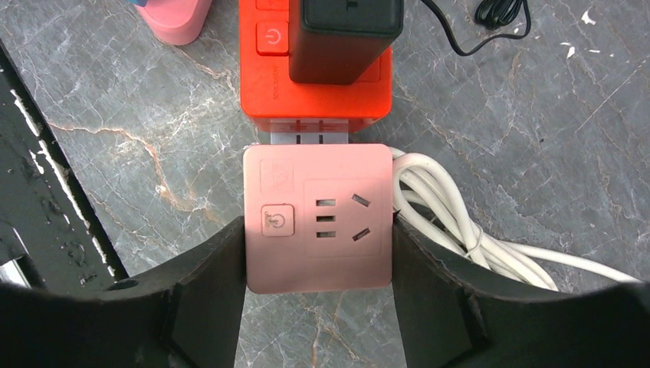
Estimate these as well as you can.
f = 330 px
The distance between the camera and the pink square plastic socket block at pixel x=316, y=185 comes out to 12.9 cm.
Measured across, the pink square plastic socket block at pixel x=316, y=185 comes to 5.8 cm.
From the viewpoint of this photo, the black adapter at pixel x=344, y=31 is 8.0 cm away.
